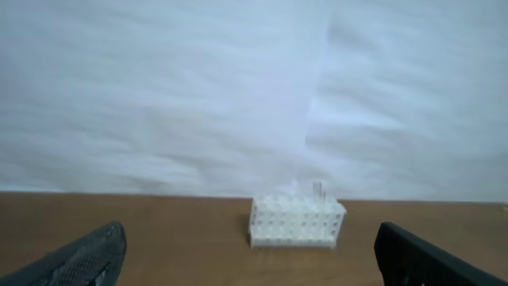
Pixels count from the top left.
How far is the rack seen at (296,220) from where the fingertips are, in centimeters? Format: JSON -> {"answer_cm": 43.1}
